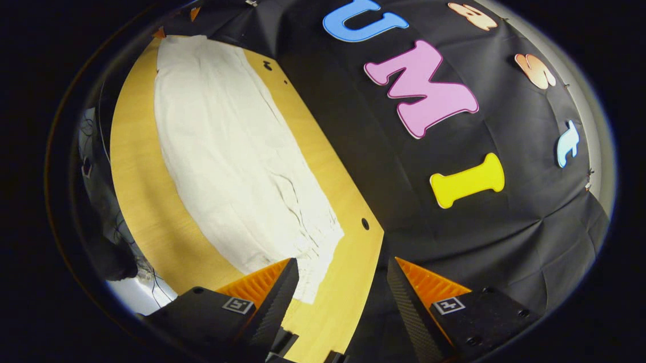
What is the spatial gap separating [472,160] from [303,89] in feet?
2.73

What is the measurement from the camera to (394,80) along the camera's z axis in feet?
1.88

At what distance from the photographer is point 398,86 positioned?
572mm

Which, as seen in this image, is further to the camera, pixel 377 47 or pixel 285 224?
pixel 377 47

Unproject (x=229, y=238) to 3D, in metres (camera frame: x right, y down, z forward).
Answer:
(-0.149, 0.102, 0.250)

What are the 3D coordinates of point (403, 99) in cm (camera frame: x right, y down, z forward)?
(30.1, -35.8, 58.6)

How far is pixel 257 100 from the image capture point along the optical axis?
51.1 centimetres

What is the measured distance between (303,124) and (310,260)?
0.56 meters

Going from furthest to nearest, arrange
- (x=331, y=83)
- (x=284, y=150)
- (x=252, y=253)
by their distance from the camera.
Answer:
(x=331, y=83) > (x=284, y=150) > (x=252, y=253)

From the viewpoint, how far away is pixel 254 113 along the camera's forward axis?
466mm

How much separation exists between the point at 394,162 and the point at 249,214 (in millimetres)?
605

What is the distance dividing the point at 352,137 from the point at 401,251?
28.09 inches

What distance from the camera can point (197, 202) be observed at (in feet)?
0.77

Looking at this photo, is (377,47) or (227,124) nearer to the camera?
(227,124)

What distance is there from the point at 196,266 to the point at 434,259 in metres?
0.99

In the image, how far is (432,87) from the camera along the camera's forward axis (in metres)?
0.50

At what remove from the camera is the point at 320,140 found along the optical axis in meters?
0.77

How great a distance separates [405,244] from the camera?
0.82 m

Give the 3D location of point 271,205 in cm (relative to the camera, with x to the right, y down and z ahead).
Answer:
(-10.8, 5.5, 36.6)

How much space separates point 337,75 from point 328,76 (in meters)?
0.05

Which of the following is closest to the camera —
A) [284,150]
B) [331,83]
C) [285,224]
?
[285,224]

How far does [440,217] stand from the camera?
26.53 inches
